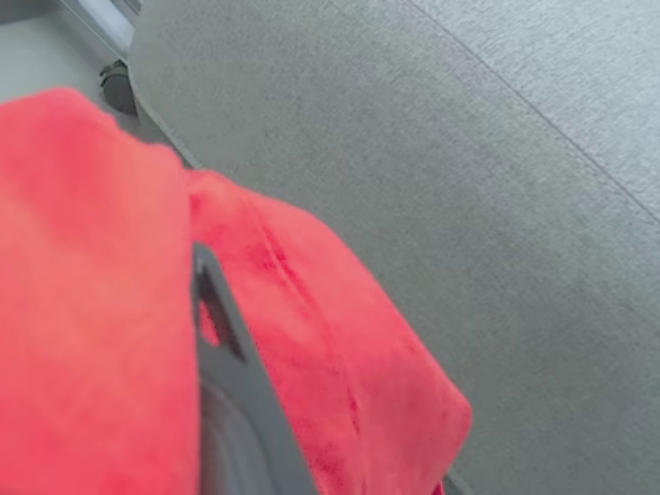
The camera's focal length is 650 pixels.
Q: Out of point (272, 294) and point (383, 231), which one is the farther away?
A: point (383, 231)
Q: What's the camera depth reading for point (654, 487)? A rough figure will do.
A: about 39cm
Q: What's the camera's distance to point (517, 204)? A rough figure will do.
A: about 39cm
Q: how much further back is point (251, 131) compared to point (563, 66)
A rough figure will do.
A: about 9cm
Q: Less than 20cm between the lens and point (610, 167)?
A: no
